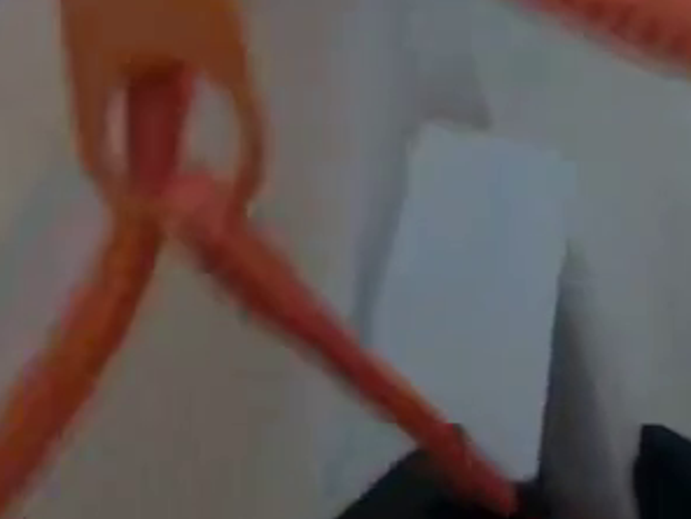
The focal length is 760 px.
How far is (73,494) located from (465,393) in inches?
8.07

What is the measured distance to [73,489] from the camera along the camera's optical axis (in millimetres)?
271

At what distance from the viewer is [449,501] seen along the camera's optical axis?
0.08 meters

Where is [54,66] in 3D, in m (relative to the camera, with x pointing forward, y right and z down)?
(0.382, -0.130, -0.087)

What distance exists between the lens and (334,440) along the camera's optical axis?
25.9cm

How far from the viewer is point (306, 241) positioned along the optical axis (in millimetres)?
294

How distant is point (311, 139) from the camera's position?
1.031 feet

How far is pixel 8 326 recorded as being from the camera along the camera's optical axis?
1.021 feet

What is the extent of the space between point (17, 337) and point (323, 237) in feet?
0.40

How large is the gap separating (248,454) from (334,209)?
0.10 m

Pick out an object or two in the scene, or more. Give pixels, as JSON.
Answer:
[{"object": "thin orange pull cord", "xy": [470, 473]}]

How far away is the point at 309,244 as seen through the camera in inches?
11.53

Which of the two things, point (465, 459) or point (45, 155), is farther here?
point (45, 155)

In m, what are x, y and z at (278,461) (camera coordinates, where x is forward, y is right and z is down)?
(0.261, -0.022, 0.069)

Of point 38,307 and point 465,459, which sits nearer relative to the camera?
point 465,459

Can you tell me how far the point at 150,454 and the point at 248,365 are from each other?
0.146 ft

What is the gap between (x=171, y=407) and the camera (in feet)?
0.92
